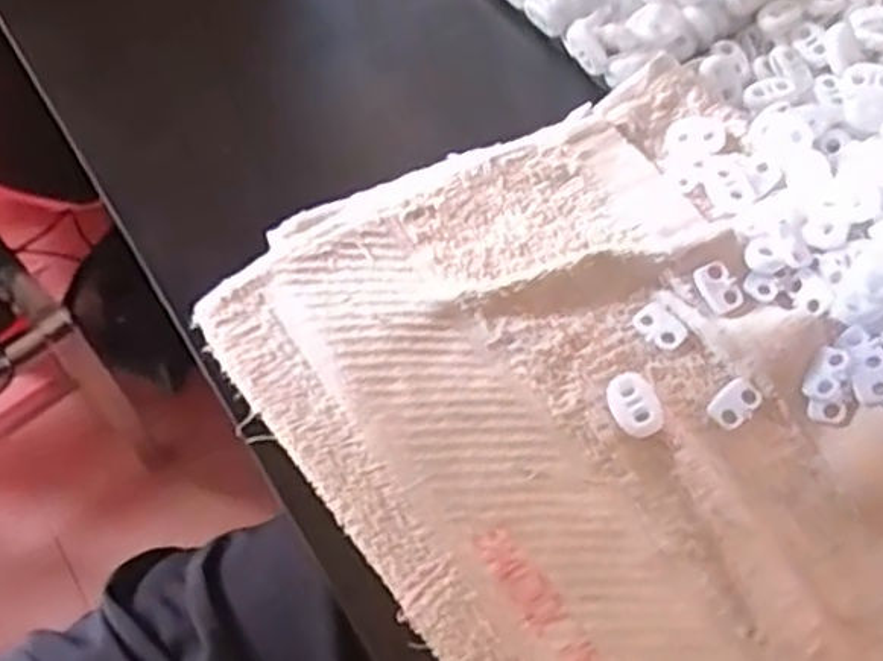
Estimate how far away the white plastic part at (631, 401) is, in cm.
31.0
